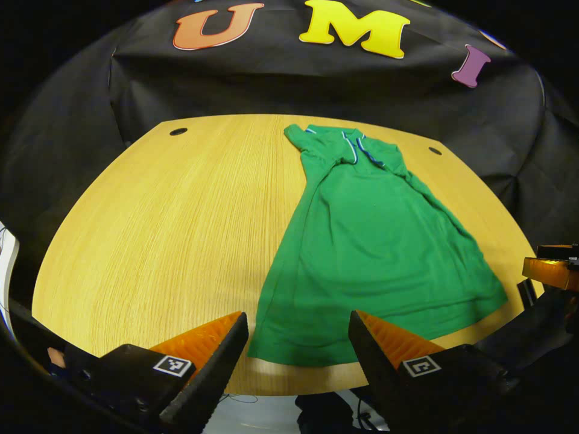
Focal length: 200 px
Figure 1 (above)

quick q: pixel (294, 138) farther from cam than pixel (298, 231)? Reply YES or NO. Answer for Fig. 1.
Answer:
YES.
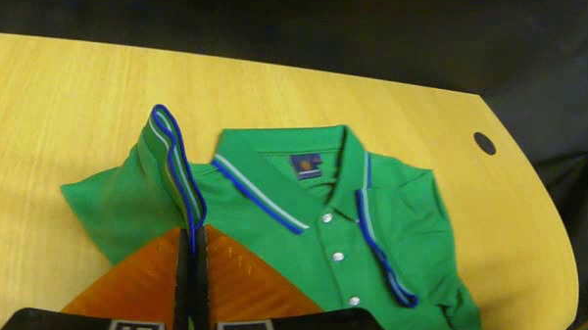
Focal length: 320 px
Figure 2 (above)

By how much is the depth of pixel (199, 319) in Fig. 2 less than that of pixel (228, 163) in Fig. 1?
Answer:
23.8 centimeters.
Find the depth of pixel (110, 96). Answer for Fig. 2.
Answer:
24.0 centimeters.
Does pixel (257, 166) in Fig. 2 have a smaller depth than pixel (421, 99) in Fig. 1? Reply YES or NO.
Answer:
YES.
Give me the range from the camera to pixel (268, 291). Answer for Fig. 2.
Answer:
10.5 centimeters.
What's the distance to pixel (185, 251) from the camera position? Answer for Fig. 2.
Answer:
12.5 centimeters.
